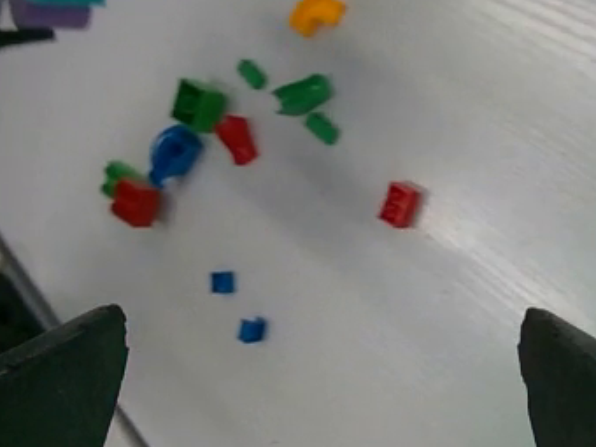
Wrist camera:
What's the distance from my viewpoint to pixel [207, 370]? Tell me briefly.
The distance between the lens and pixel [207, 370] is 53.2 cm.
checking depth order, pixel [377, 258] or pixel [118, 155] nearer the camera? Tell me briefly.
Between pixel [377, 258] and pixel [118, 155], the one that comes first in depth is pixel [377, 258].
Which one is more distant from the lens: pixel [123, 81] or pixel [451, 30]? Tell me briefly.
Of pixel [123, 81] and pixel [451, 30], the one sitting further away is pixel [123, 81].
